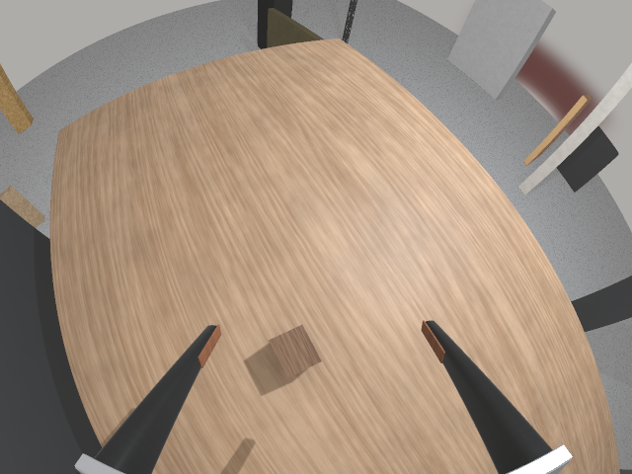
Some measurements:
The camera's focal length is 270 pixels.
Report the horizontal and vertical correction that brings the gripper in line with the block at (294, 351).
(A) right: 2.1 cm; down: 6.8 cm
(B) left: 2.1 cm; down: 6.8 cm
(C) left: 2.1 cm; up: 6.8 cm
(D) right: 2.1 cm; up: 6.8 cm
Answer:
B
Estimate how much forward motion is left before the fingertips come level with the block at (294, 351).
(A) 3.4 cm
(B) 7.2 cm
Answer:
B
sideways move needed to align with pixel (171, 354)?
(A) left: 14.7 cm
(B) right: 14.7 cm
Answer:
A
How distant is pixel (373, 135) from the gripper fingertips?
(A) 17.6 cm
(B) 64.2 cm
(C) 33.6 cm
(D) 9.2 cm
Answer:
C
